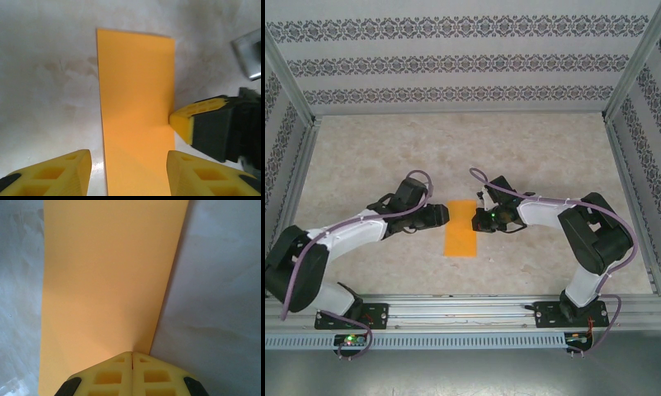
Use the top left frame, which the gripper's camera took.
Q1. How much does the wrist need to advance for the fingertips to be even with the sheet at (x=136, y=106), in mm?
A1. About 83 mm, forward only.

